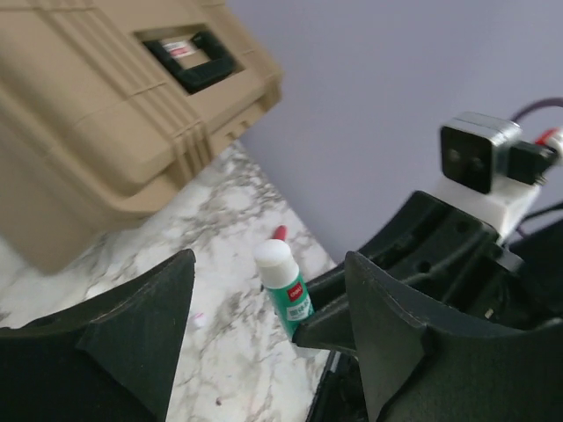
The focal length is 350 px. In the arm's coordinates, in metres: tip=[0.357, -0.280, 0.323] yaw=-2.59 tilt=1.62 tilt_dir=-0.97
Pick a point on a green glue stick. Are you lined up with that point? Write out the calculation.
Green glue stick: pixel (278, 268)
Spot straight below the gripper: (40, 408)
Gap right in the image ~ 0.012 m
Gap up in the image ~ 0.004 m
Image right, in the arm's axes = (cos(yaw), sin(yaw)) = (cos(-2.59), sin(-2.59)) = (-0.852, -0.524)
Image up, in the arm's axes = (-sin(yaw), cos(yaw)) = (0.524, -0.852)
Move = gap right * image right + gap up * image up = 0.012 * (-0.852, -0.524) + 0.004 * (0.524, -0.852) = (-0.008, -0.010) m
New position = tip + move = (0.357, -0.280) + (-0.008, -0.010) = (0.349, -0.290) m
Length of the move = sqrt((-0.008)**2 + (-0.010)**2) = 0.013 m
Lined up (within 0.02 m)? 0.013 < 0.02, so yes
